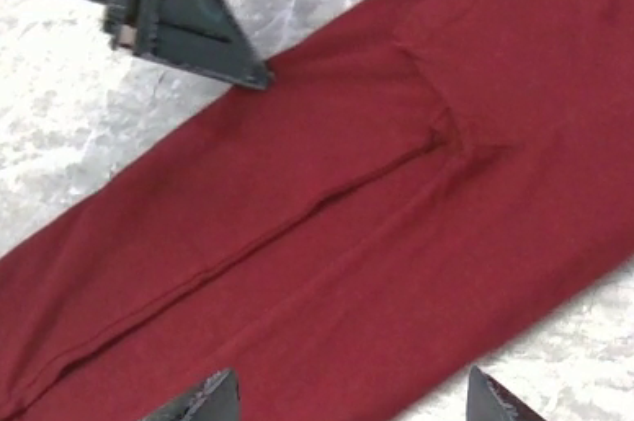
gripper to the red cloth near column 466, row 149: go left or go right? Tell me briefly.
Right, I think.
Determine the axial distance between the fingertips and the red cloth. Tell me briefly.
Something like 21.6 cm.
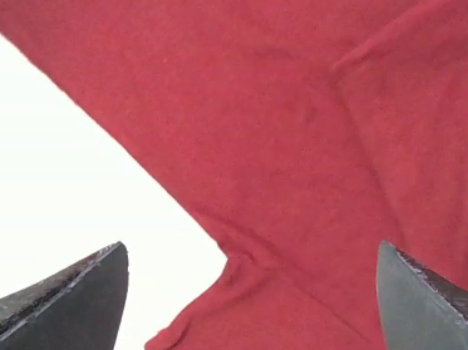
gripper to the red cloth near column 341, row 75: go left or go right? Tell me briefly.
Right, I think.
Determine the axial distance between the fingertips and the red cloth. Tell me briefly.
Something like 17.0 cm.
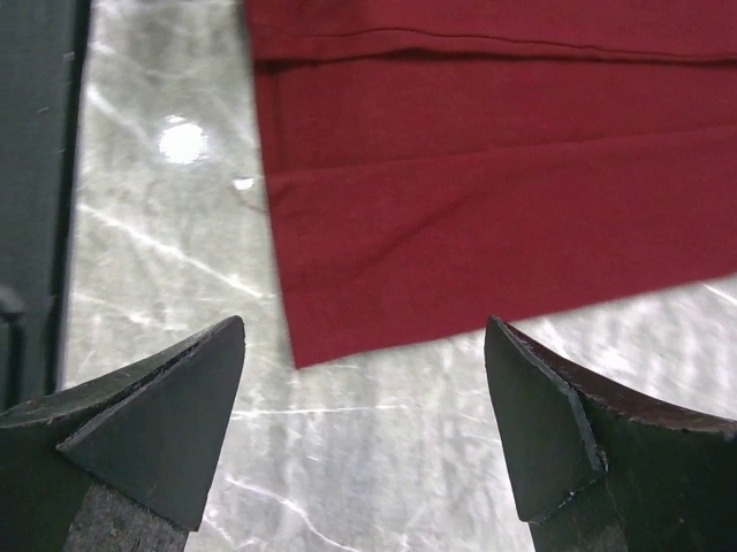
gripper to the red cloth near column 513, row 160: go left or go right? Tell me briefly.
Right, I think.
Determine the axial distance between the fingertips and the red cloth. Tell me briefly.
Something like 12.4 cm.
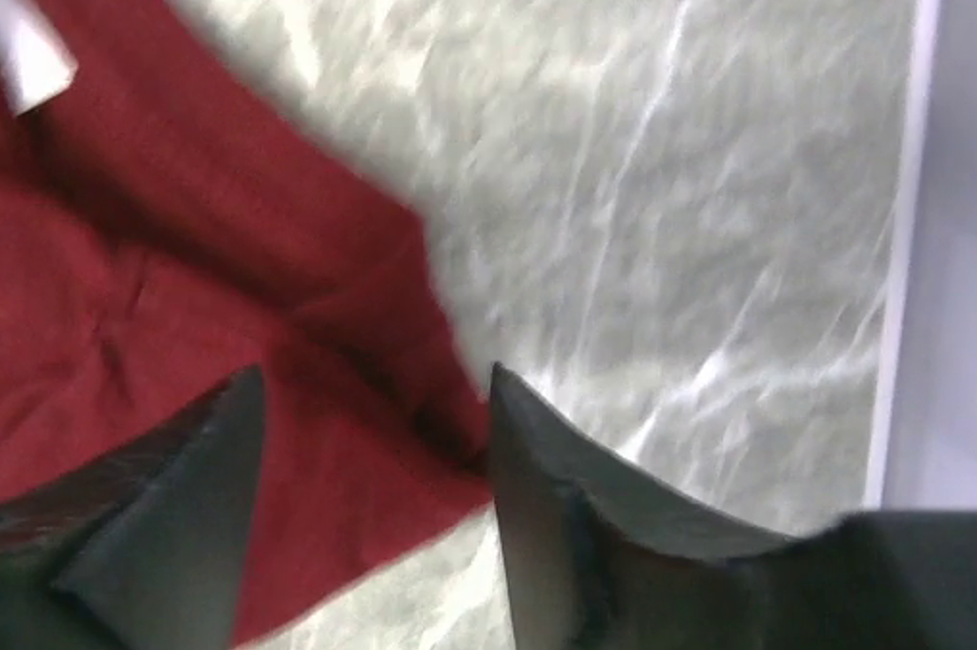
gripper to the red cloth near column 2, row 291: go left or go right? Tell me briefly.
Left, I think.
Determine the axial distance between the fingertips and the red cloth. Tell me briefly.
Something like 1.8 cm.
